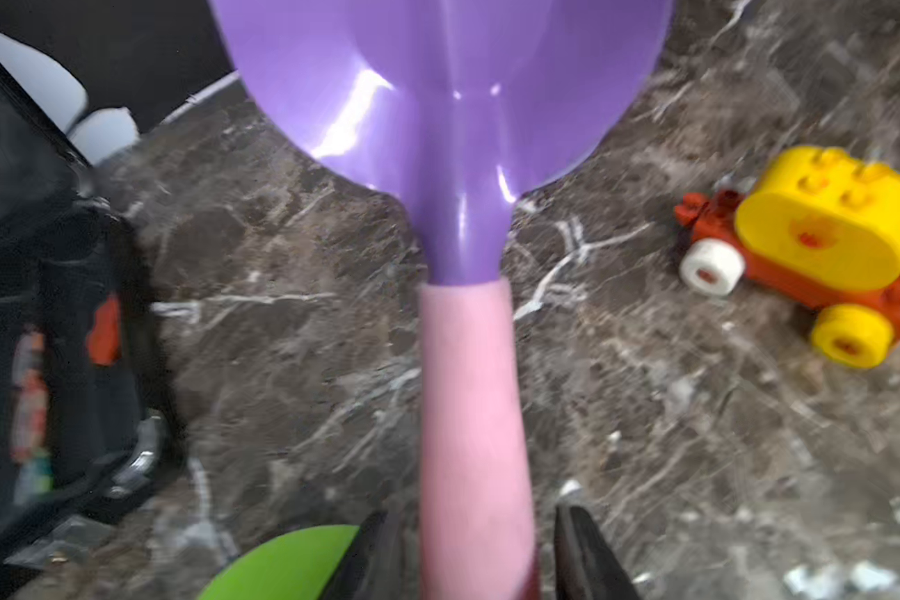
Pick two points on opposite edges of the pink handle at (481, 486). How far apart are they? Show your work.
Real span ~ 1.8 cm
Edges: (421, 489), (530, 484)
Span in pixels = sqrt((530 - 421)**2 + (489 - 484)**2) = 109 px
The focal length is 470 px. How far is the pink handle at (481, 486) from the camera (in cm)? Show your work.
Depth = focal length * real span / span in pixels = 470 * 1.8 / 109 = 7.8 cm
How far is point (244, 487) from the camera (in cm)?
23.2
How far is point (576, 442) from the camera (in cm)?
21.9
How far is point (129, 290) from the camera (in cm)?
29.4
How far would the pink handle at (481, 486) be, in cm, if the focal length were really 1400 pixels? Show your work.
Depth = focal length * real span / span in pixels = 1400 * 1.8 / 109 = 23.1 cm
